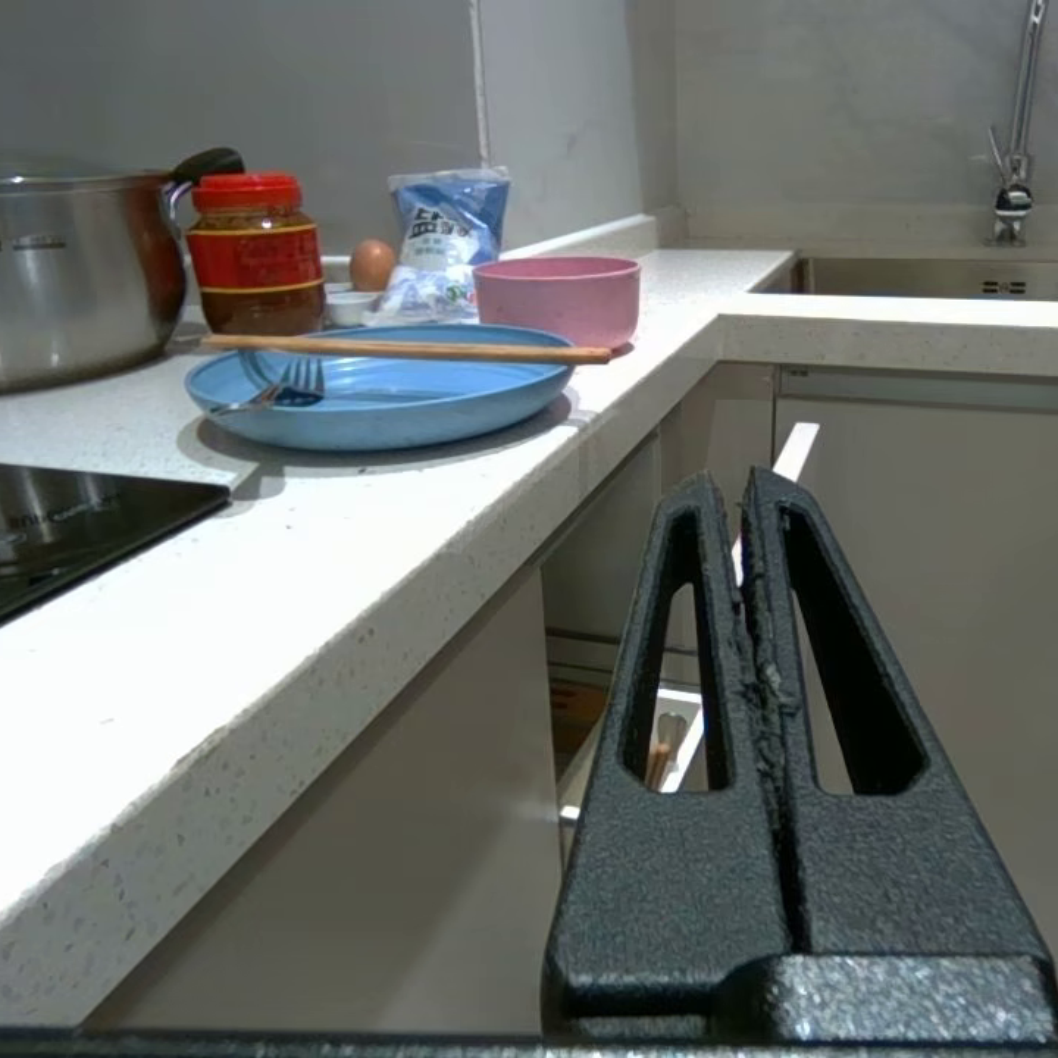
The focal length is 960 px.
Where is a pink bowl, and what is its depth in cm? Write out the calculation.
Location: (569, 296)
Endpoints: (478, 302), (638, 302)
Apparent span = 638 - 478 = 160 px
Physical span ≈ 10.4 cm
Depth = focal length × physical span / apparent span = 960 × 10.4 / 160 = 62.4 cm
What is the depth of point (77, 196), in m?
0.55
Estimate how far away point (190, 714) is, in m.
0.25
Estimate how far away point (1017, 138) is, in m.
1.12
